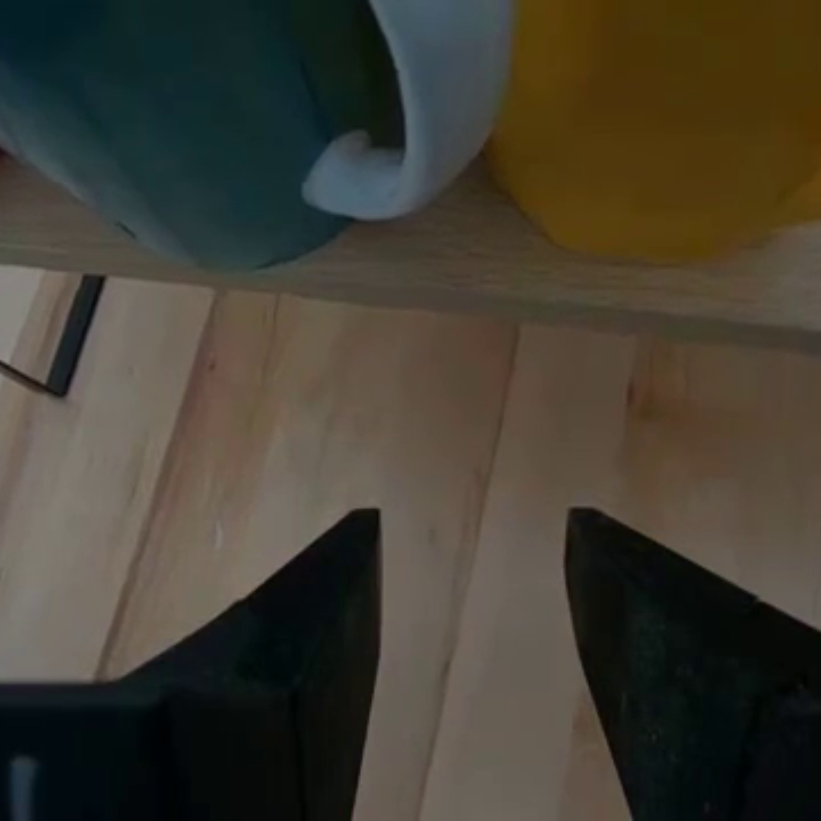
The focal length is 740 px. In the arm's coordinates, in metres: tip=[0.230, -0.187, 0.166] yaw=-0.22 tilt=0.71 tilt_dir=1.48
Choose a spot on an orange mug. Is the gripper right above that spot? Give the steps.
Orange mug: at (708, 115)
Where the gripper would land: (495, 629)
Gap right in the image ~ 0.030 m
Gap up in the image ~ 0.047 m
Image right, in the arm's axes = (cos(yaw), sin(yaw)) = (cos(-0.22), sin(-0.22)) = (0.976, -0.218)
Image up, in the arm's axes = (-sin(yaw), cos(yaw)) = (0.218, 0.976)
Move = gap right * image right + gap up * image up = 0.030 * (0.976, -0.218) + 0.047 * (0.218, 0.976) = (0.040, 0.039) m
Target = tip + move = (0.230, -0.187) + (0.040, 0.039) = (0.270, -0.148) m
Distance to move = sqrt(0.040**2 + 0.039**2) = 0.056 m
Lined up (within 0.02 m)? 0.056 >= 0.02, so no
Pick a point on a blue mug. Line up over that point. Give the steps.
Blue mug: at (185, 115)
Where the gripper would land: (495, 629)
Gap right in the image ~ -0.041 m
Gap up in the image ~ 0.059 m
Image right, in the arm's axes = (cos(yaw), sin(yaw)) = (cos(-0.22), sin(-0.22)) = (0.976, -0.218)
Image up, in the arm's axes = (-sin(yaw), cos(yaw)) = (0.218, 0.976)
Move = gap right * image right + gap up * image up = -0.041 * (0.976, -0.218) + 0.059 * (0.218, 0.976) = (-0.027, 0.067) m
Target = tip + move = (0.230, -0.187) + (-0.027, 0.067) = (0.203, -0.120) m
Distance to move = sqrt((-0.027)**2 + 0.067**2) = 0.072 m
Lined up already (within 0.02 m)? 0.072 >= 0.02, so no
